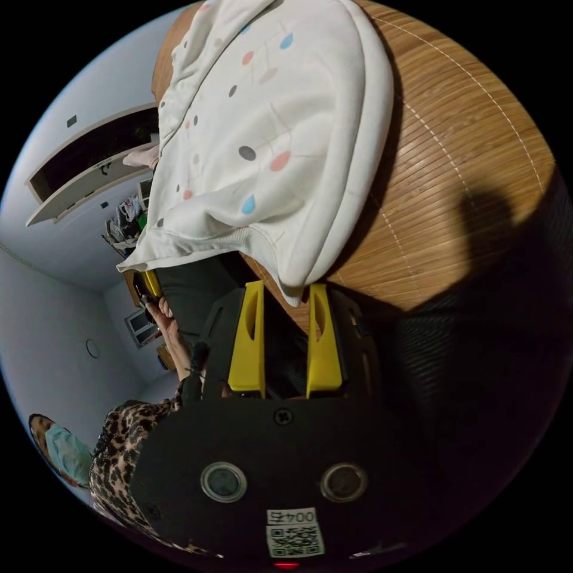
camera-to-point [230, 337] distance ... 0.08 meters
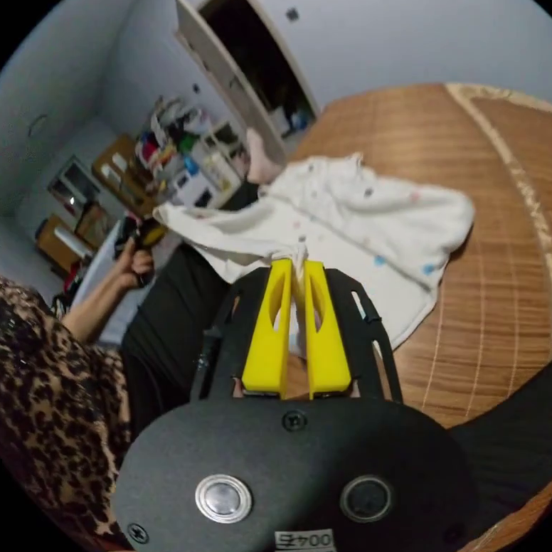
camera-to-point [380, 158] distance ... 0.49 meters
